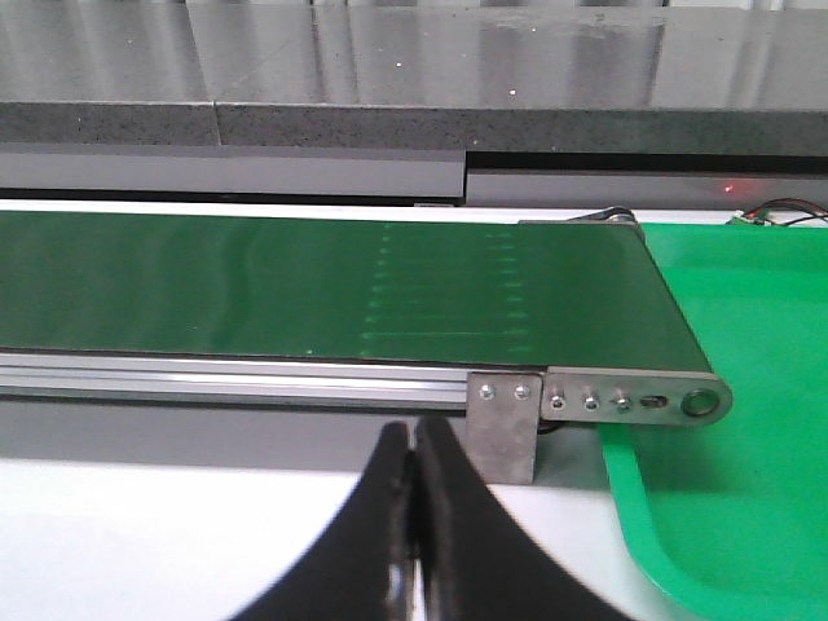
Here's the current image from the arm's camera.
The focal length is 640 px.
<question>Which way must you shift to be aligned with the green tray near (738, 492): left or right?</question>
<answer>right</answer>
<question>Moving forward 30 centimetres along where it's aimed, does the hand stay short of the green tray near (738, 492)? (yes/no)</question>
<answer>no</answer>
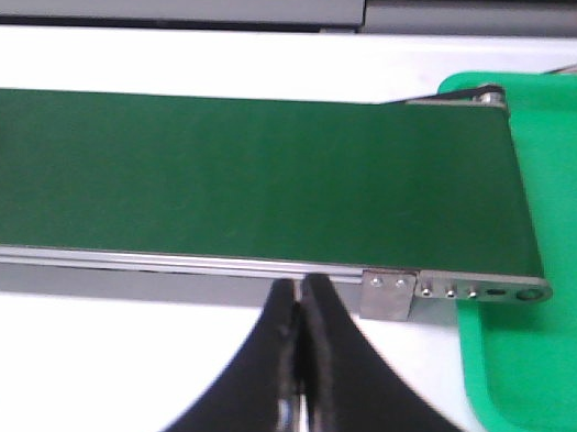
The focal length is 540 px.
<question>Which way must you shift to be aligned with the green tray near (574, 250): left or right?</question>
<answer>right</answer>
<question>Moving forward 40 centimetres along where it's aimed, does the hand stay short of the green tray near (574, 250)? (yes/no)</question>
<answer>no</answer>
